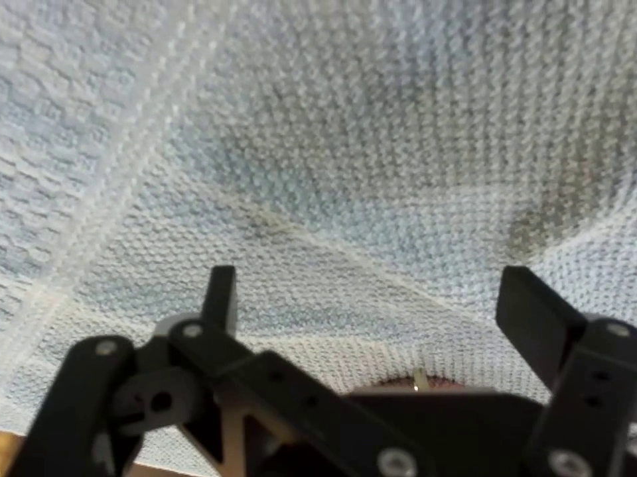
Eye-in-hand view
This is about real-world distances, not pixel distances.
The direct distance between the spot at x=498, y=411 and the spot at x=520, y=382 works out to 18.9 centimetres.
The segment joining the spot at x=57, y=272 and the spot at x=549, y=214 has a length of 18.1 centimetres.
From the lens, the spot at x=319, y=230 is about 17.3 centimetres away.
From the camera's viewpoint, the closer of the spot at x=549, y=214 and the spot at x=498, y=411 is the spot at x=498, y=411.
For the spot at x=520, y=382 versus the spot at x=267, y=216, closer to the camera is the spot at x=267, y=216.
